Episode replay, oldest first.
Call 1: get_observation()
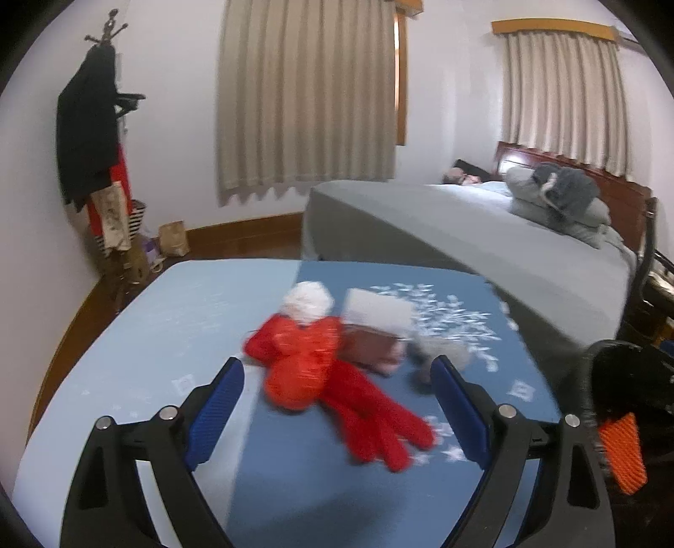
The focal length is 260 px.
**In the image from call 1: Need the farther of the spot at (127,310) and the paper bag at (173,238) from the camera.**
paper bag at (173,238)

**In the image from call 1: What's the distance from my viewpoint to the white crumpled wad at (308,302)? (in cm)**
28.7

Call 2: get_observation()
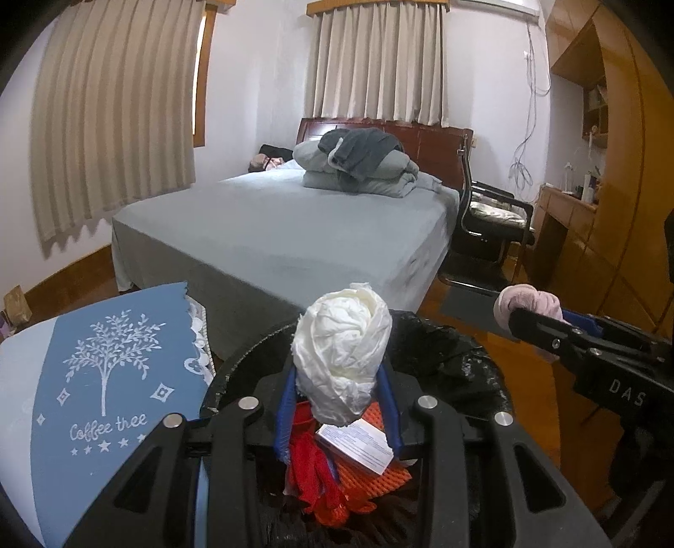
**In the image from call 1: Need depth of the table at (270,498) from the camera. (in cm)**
13.1

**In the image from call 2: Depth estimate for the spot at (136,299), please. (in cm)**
38.3

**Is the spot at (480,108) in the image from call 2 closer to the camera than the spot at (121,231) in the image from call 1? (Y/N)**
N

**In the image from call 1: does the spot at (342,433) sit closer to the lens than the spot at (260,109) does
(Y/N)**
Y

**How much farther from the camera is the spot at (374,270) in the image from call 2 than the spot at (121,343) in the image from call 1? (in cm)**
36.0

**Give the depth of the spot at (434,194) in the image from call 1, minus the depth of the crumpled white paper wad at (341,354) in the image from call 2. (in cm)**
132.1

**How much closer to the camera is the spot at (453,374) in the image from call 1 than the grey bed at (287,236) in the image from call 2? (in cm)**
68.0

